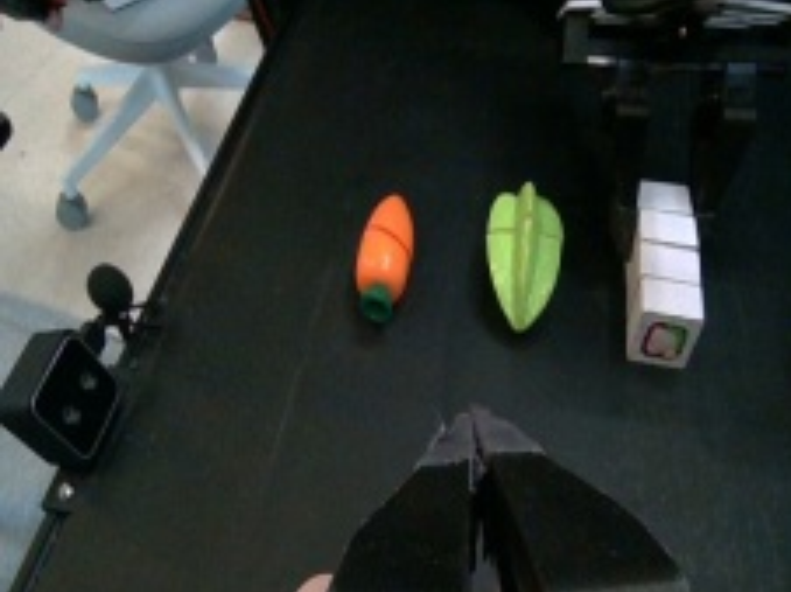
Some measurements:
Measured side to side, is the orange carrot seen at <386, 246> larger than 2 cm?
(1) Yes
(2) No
(1) Yes
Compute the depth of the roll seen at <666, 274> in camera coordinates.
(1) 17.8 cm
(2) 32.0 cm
(2) 32.0 cm
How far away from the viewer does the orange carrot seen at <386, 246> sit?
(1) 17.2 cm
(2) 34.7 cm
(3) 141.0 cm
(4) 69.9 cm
(2) 34.7 cm
